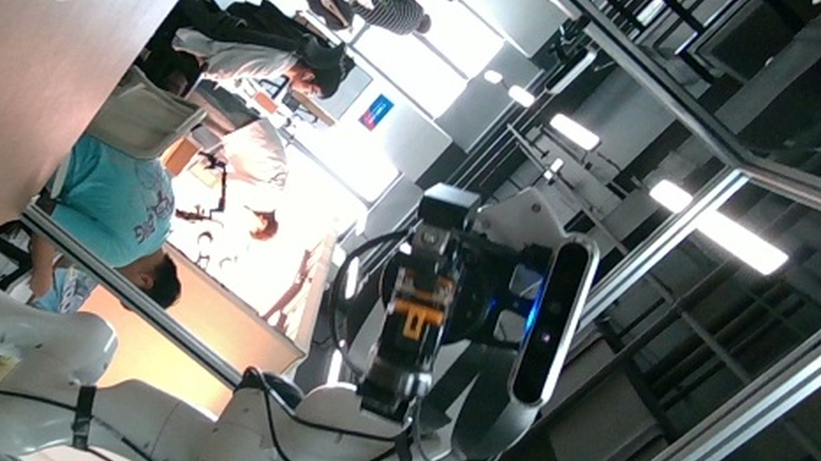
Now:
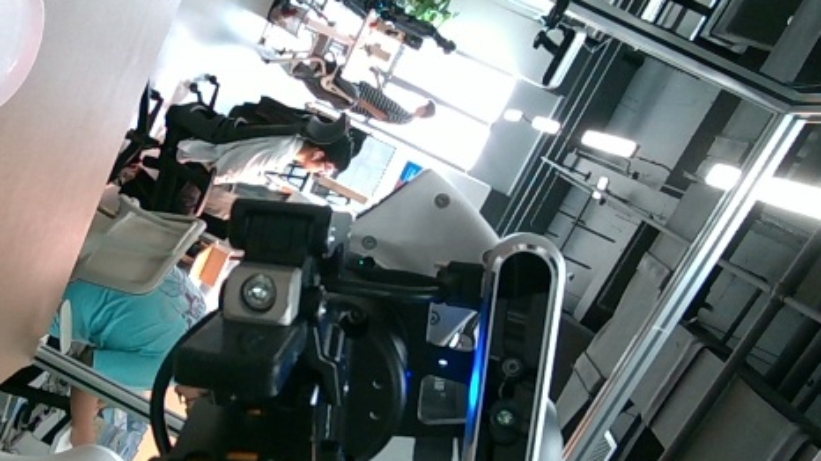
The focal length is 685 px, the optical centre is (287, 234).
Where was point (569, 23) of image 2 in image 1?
[584, 37]
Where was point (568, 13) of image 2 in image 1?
[584, 30]
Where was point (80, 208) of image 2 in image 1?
[100, 88]
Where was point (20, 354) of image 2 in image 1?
[13, 208]
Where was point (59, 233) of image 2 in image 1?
[76, 107]
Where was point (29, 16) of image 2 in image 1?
out of view
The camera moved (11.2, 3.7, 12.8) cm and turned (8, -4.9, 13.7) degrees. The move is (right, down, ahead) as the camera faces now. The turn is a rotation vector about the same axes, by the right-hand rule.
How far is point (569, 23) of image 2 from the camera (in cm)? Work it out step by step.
Match in image 1: (584, 37)
Lens distortion: small
Without the rotation = (584, 37) rotated by (-8, 4.9, -13.7) degrees = (598, 60)
Shift in y = 60 − 23 = 37 px
Pixels from centre = 60 − 234 = -174 px
Depth = (focal length × move down − pixels from centre × move ahead) ÷ shift = (685 × 3.7 − (-174) × 12.8) ÷ 37 = (2534.5 − (-2227.2)) ÷ 37 = 4761.7 ÷ 37 = 128.7 cm
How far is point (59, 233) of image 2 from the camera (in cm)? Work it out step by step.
Match in image 1: (76, 107)
Lens distortion: small
Without the rotation = (76, 107) rotated by (-8, 4.9, -13.7) degrees = (128, 250)
Shift in x = 128 − 59 = 69 px
Pixels from centre = 128 − 287 = -159 px
Depth = (focal length × move right − pixels from centre × move ahead) ÷ shift = (685 × 11.2 − (-159) × 12.8) ÷ 69 = (7672 − (-2035.2)) ÷ 69 = 9707.2 ÷ 69 = 140.7 cm
